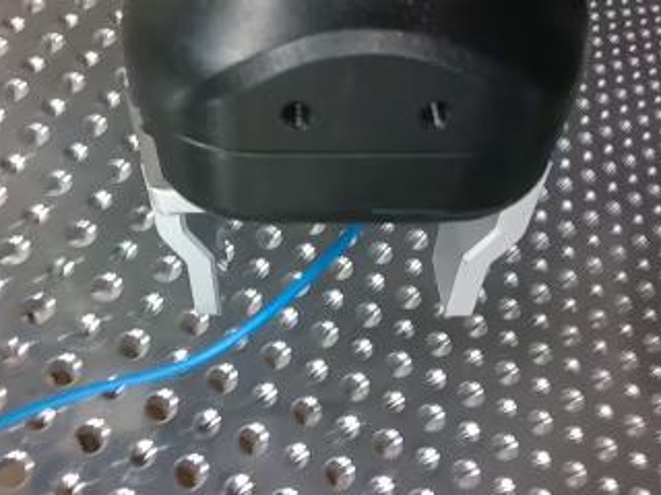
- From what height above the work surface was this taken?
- 0.174 m
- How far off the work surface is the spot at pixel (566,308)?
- 0.000 m
